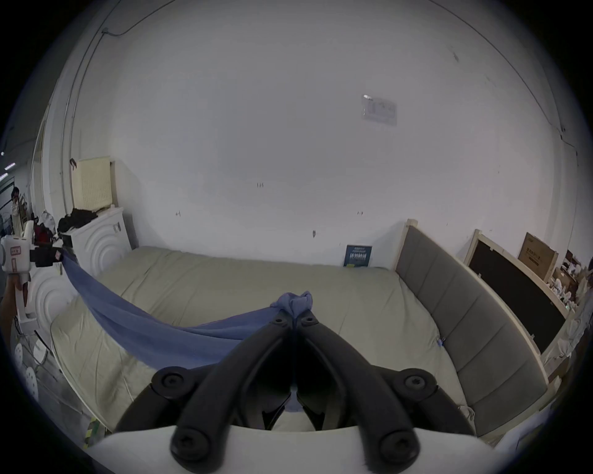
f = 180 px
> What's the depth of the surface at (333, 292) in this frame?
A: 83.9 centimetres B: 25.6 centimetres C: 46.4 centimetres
A
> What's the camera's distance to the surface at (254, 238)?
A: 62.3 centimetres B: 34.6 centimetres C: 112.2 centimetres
C
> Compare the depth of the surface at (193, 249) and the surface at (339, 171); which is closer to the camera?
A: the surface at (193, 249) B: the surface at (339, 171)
B
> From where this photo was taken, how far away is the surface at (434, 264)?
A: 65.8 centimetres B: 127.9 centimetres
A
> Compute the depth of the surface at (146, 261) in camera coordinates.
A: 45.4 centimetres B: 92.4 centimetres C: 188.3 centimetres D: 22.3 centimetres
B
